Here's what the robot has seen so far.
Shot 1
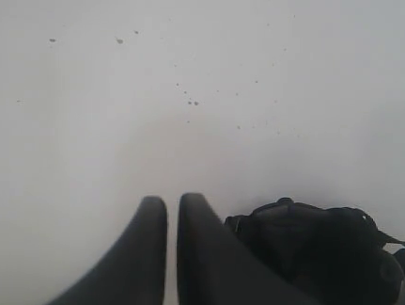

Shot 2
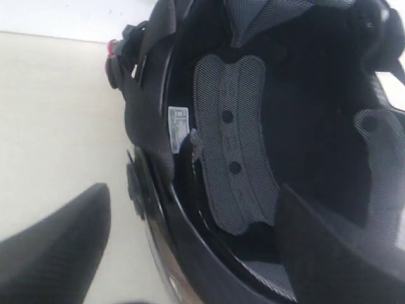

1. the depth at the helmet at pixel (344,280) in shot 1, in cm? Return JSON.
{"result_cm": 63.1}
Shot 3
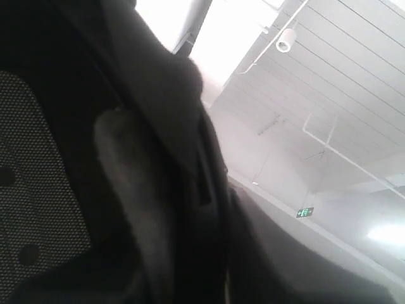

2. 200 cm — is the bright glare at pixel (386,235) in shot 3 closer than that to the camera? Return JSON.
{"result": false}
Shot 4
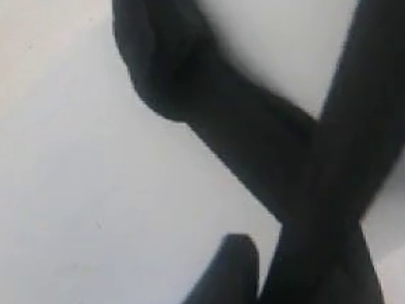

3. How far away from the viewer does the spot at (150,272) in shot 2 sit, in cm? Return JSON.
{"result_cm": 27.6}
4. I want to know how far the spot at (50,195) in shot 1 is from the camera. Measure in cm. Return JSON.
{"result_cm": 65.9}
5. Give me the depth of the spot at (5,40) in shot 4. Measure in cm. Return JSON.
{"result_cm": 31.6}
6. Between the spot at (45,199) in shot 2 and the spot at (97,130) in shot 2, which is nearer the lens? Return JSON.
{"result": "spot at (45,199) in shot 2"}
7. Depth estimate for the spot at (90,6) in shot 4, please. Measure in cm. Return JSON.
{"result_cm": 34.3}
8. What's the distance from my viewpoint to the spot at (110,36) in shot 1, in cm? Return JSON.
{"result_cm": 64.9}
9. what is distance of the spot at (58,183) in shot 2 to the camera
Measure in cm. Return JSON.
{"result_cm": 28.0}
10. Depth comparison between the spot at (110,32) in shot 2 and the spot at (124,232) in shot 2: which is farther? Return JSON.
{"result": "spot at (110,32) in shot 2"}
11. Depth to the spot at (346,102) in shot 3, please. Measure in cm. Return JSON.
{"result_cm": 386.9}
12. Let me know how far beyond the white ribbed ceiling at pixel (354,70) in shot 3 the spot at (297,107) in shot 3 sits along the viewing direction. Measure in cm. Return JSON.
{"result_cm": 85.6}
